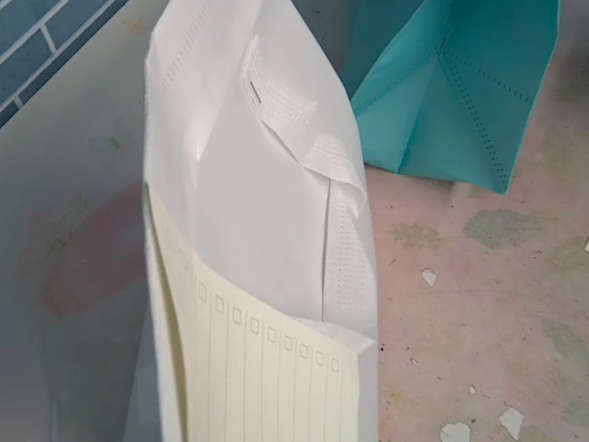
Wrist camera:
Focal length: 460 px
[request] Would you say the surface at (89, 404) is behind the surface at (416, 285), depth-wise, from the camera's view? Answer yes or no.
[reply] No.
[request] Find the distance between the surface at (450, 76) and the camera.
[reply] Roughly 35.1 centimetres from the viewpoint.
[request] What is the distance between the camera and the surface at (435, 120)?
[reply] It's 37.1 centimetres away.
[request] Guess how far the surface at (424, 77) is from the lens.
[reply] I'd say 35.9 centimetres.
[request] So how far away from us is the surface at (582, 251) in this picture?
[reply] 38.6 centimetres, roughly.
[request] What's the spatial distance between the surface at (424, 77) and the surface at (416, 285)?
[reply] About 14.1 centimetres, straight-line.
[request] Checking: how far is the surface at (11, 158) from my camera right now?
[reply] That's 39.7 centimetres.
